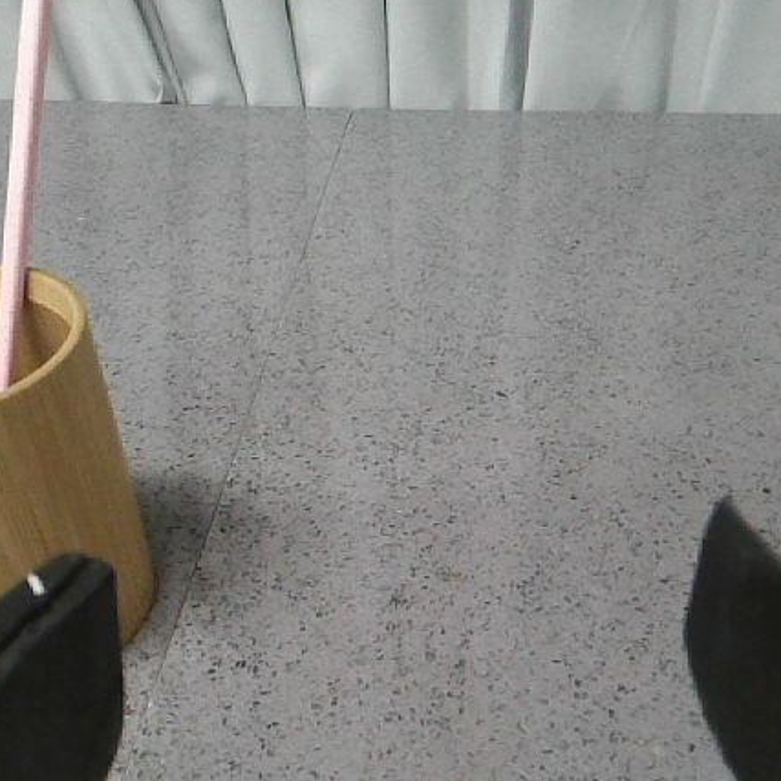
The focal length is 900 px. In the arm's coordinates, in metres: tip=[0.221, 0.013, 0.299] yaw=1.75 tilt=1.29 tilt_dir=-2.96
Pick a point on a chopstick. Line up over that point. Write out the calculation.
Chopstick: pixel (17, 187)
Spot straight below the gripper: below the image
Gap right in the image ≈ -0.120 m
Gap up in the image ≈ 0.194 m
Image right, in the arm's axes = (cos(yaw), sin(yaw)) = (cos(1.75), sin(1.75)) = (-0.178, 0.984)
Image up, in the arm's axes = (-sin(yaw), cos(yaw)) = (-0.984, -0.178)
Move = gap right × image right + gap up × image up = -0.120 × (-0.178, 0.984) + 0.194 × (-0.984, -0.178) = (-0.170, -0.153) m
New position = tip + move = (0.221, 0.013) + (-0.170, -0.153) = (0.051, -0.140) m
Distance to move = √((-0.170)² + (-0.153)²) = 0.229 m
Already lined up (within 0.02 m)? 0.229 ≥ 0.02, so no
